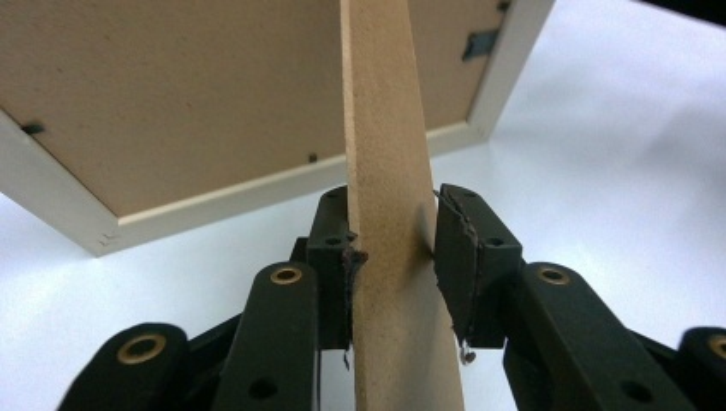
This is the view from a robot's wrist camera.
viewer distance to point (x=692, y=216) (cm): 21.7
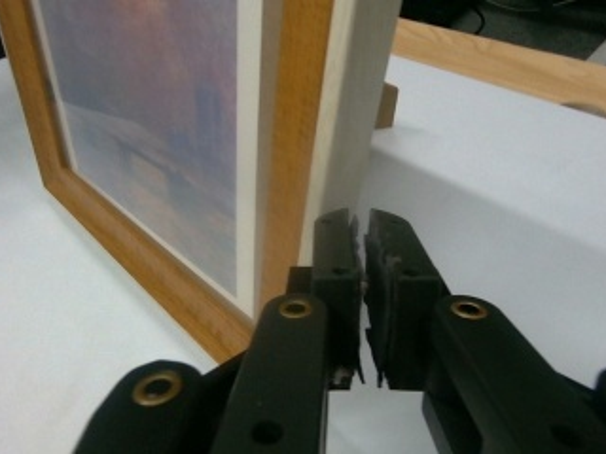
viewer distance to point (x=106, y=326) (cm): 22.8
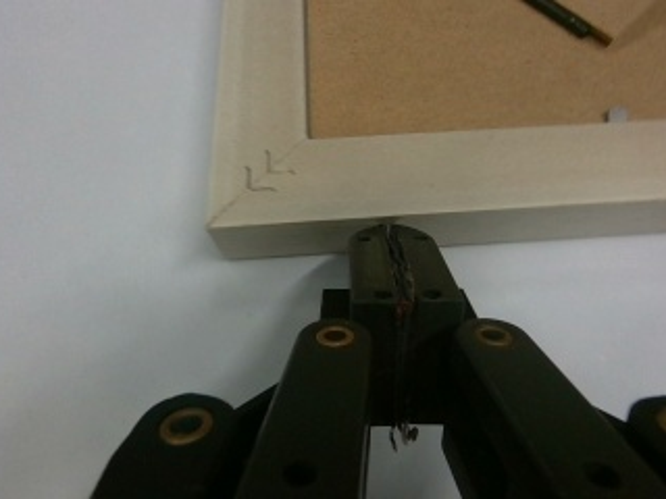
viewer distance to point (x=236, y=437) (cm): 6.1
